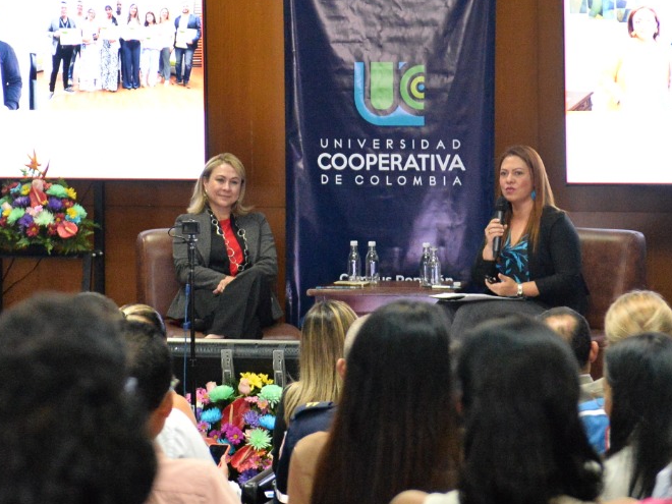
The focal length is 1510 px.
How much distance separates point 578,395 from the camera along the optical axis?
2.31 metres

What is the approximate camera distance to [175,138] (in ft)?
23.6

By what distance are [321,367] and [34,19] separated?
13.1ft

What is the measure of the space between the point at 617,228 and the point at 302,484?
4.50 metres

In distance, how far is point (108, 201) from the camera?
7.68 metres

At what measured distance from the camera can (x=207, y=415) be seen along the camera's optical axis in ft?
15.0

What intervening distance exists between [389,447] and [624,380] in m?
0.47

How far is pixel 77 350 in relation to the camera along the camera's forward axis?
4.18 ft

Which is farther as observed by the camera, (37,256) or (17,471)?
(37,256)

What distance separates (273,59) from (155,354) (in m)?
4.76

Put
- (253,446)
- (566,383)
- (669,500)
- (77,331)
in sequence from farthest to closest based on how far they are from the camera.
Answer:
(253,446)
(566,383)
(669,500)
(77,331)

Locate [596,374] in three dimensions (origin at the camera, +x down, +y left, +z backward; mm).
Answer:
(504, -1079, -6318)

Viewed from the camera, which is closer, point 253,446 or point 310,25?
point 253,446

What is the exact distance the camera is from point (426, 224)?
6.86 metres

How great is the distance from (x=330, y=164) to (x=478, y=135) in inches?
27.3

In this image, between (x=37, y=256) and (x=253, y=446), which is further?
(x=37, y=256)

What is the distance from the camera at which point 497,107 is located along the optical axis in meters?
7.36

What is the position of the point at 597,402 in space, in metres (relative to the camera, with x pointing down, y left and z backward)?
(0.37, -0.64, -3.73)

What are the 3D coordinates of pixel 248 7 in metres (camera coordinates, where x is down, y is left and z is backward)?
(-1.23, 0.44, -7.49)

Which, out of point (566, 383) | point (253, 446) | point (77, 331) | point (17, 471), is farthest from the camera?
point (253, 446)

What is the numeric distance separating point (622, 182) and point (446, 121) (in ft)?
2.75

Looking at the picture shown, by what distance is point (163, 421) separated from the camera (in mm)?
3045

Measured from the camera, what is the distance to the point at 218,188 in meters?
6.58
